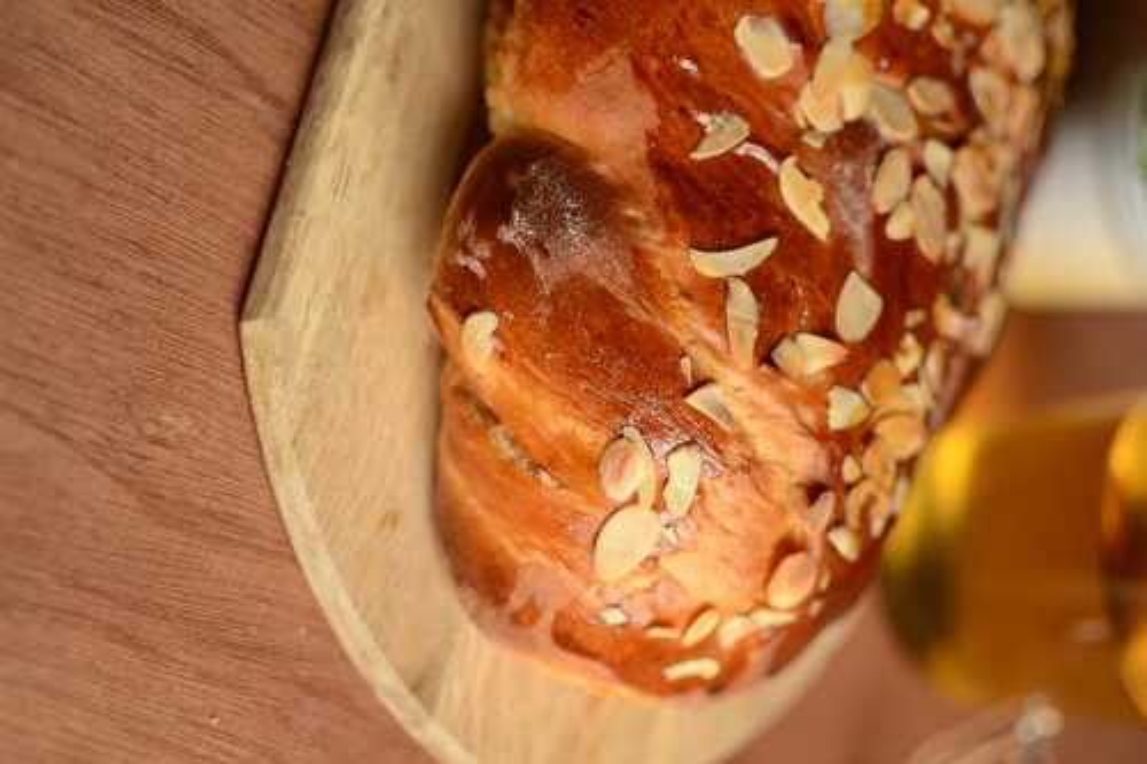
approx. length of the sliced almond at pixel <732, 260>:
0.7 inches.
